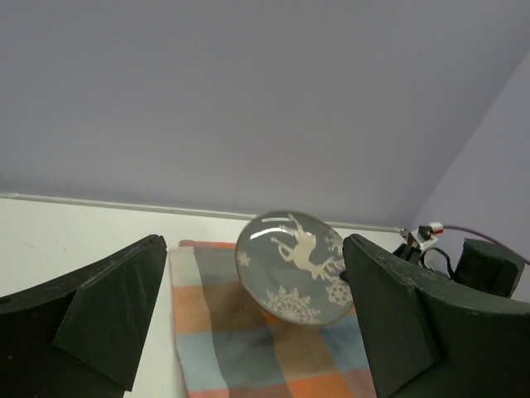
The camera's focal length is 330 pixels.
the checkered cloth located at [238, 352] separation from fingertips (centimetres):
42.5
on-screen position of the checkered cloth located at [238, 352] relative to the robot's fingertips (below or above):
below
